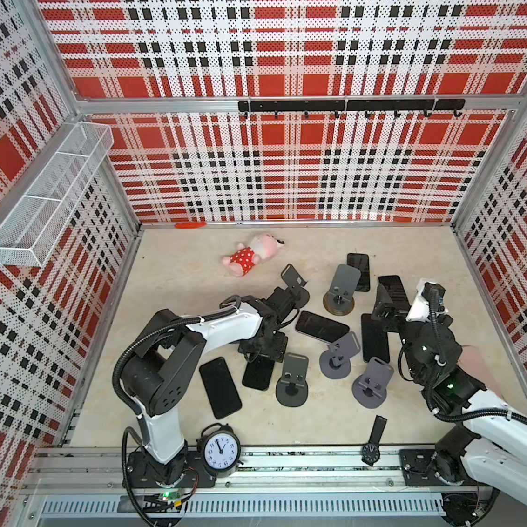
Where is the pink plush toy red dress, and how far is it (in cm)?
(260, 247), 106.9 cm
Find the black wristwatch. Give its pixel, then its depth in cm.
(370, 453), 76.6 cm
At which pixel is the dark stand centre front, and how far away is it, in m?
(291, 390), 0.859 m
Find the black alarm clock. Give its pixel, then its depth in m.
(219, 446), 0.753 m
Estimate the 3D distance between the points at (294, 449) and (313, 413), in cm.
9.4
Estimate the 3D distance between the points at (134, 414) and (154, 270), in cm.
64.5
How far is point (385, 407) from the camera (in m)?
0.844
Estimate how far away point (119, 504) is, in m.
0.715
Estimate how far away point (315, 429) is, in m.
0.805
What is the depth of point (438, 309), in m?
0.722
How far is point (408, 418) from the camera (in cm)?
81.8
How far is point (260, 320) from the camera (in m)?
0.658
